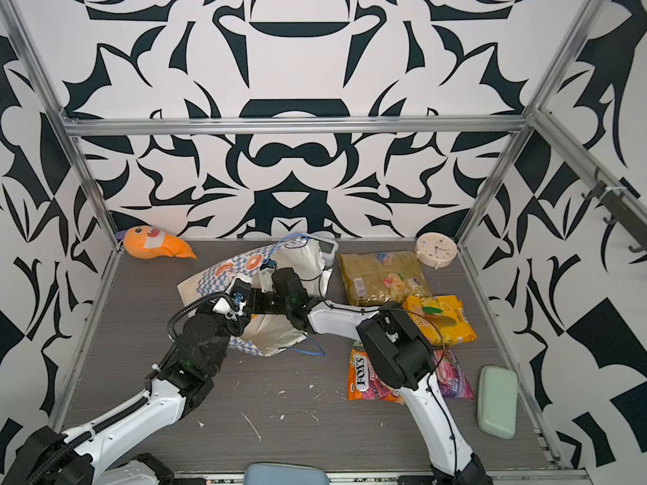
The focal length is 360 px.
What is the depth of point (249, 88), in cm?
89.6
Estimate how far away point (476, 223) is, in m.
1.186
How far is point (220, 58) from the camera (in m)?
0.840
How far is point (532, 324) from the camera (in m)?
0.943
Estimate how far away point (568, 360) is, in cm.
76.8
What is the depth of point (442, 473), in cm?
66.3
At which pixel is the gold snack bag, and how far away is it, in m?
(367, 277), 1.074 m
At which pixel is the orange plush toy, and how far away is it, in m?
(139, 242), 1.124 m
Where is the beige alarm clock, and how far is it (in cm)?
(435, 250), 117.2 cm
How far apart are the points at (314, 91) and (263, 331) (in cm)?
63.1
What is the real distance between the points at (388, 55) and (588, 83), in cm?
42.8
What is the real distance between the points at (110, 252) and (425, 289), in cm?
105.2
